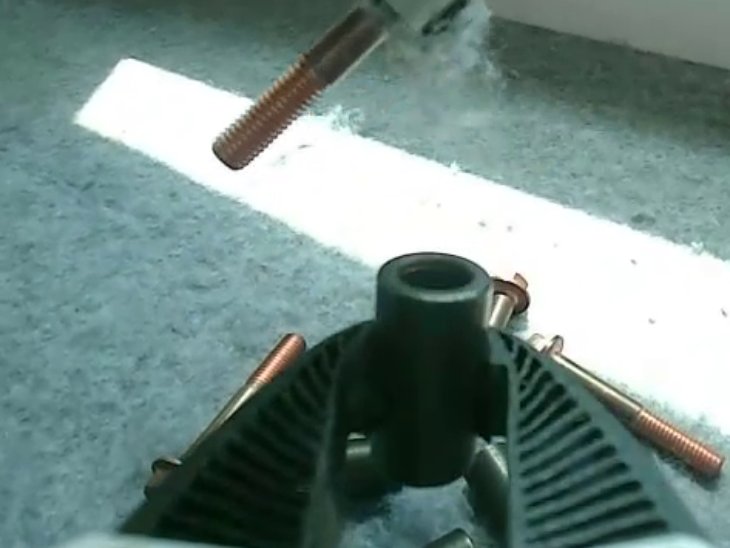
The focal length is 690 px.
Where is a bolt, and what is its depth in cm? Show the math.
Pixel: (704, 460)
Opposite edges: (531, 336), (717, 473)
Size in pixels = √((717 − 531)² + (473 − 336)²) = 231 px
Real size ≈ 7.9 cm
Distance = focal length × real size ÷ size in pixels = 690 × 7.9 ÷ 231 = 23.6 cm
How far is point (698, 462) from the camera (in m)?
0.224
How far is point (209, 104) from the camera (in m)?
0.417
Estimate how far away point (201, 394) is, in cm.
25.3
